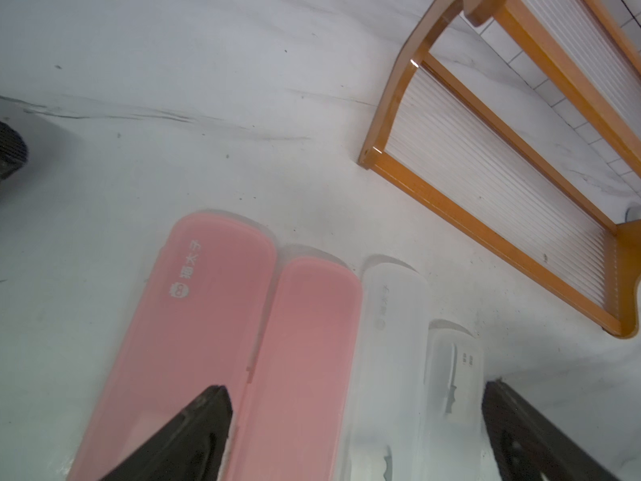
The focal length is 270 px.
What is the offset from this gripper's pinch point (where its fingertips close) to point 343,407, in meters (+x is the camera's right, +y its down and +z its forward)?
(0.010, 0.079, 0.128)

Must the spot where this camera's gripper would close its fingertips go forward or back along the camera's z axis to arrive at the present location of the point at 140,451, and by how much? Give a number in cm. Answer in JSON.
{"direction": "back", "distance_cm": 2.3}

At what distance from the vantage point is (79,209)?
0.193 m

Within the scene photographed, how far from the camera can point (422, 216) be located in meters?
0.296

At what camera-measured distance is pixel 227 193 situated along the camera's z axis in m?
0.228

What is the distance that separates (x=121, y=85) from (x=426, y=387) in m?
0.355

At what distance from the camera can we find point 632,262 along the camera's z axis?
40.1 cm

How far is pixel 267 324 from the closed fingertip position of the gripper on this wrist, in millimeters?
126

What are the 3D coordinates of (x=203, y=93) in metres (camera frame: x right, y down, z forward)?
(-0.096, -0.115, 0.236)

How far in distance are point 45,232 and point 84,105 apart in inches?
3.39

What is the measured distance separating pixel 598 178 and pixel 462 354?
19.71 inches

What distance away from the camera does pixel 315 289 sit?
22.6 centimetres

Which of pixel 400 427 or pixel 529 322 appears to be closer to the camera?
pixel 400 427

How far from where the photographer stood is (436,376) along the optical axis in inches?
10.45

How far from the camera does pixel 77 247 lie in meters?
0.189

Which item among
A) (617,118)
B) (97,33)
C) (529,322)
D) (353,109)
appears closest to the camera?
(617,118)

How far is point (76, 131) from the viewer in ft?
0.660

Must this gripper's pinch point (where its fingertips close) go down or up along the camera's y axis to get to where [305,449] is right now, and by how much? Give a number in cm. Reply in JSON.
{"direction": "down", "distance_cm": 9.5}

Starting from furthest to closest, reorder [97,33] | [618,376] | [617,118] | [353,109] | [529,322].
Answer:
1. [618,376]
2. [529,322]
3. [353,109]
4. [97,33]
5. [617,118]

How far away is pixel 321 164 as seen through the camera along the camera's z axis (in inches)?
10.37

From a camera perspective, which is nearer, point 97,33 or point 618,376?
point 97,33

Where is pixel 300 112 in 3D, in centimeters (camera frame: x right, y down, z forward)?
(-1.8, -11.6, 26.6)

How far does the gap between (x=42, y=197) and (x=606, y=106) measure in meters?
0.393

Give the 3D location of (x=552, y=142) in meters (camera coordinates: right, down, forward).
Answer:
(0.413, -0.163, 0.439)

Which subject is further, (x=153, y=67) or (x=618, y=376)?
(x=618, y=376)

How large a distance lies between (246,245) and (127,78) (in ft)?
0.483

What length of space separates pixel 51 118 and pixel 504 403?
289 millimetres
